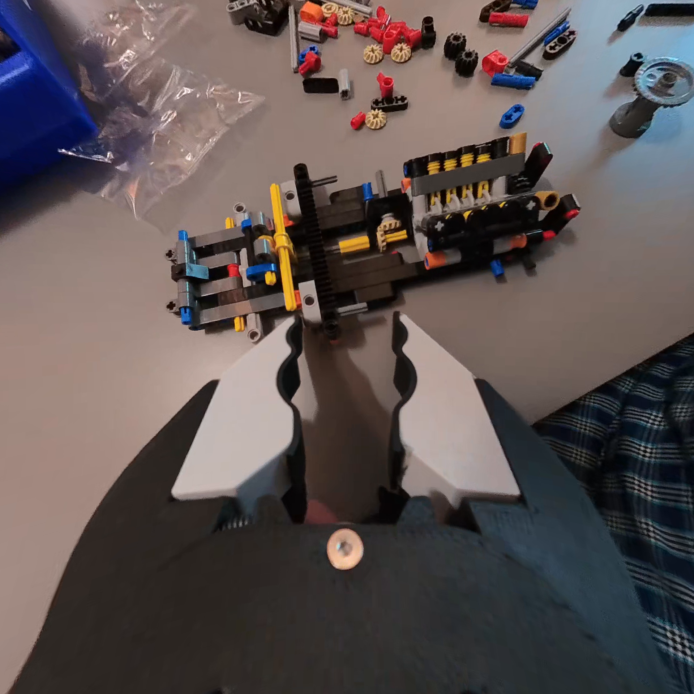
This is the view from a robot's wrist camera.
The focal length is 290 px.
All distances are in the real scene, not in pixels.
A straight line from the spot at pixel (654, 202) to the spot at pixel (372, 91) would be 176 millimeters long.
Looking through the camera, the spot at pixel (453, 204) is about 143 millimeters away.
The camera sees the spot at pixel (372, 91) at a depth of 188 millimeters.
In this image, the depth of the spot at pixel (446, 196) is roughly 146 millimeters.
